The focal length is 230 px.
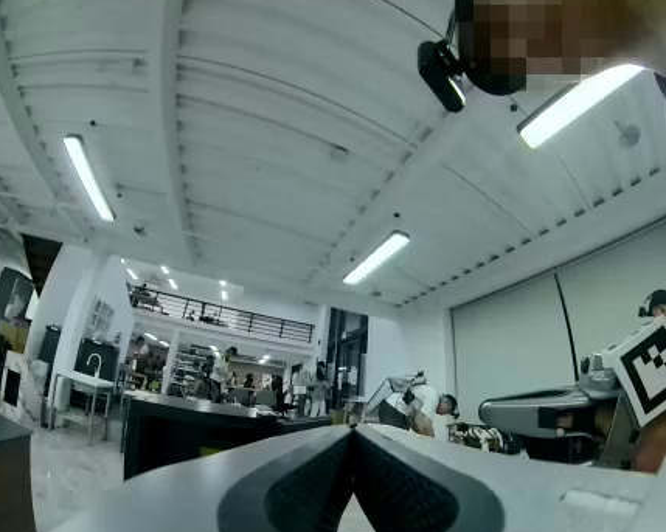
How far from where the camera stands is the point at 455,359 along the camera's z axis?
10.690ft

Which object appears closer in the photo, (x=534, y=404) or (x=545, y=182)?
(x=534, y=404)

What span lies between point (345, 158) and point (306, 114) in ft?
1.577

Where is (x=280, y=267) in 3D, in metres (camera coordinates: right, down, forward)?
(-0.830, 0.015, 3.692)

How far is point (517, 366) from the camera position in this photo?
231.5 cm

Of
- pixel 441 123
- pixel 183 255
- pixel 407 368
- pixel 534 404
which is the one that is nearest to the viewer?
pixel 534 404

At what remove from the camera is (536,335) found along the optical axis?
222.3cm

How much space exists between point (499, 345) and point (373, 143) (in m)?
2.976

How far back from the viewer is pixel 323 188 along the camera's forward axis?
2275 mm

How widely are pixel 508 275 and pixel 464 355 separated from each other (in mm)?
1420

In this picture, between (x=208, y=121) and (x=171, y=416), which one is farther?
(x=208, y=121)

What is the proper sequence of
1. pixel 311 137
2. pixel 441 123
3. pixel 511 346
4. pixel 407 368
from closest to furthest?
pixel 441 123, pixel 311 137, pixel 511 346, pixel 407 368

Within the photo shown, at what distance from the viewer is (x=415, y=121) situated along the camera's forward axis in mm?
1593

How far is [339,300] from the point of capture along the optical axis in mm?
4262

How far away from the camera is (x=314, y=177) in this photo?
2.169m

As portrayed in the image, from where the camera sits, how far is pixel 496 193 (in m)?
1.964

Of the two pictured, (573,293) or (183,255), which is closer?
(573,293)

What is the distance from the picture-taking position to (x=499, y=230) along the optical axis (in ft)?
7.751

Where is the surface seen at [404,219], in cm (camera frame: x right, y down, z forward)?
(76.7, -52.1, 249.6)

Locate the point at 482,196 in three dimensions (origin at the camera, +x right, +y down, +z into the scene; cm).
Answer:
(142.3, -72.6, 202.8)

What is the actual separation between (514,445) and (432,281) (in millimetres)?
2618

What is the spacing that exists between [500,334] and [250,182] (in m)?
3.609

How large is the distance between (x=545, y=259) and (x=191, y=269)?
5.006m
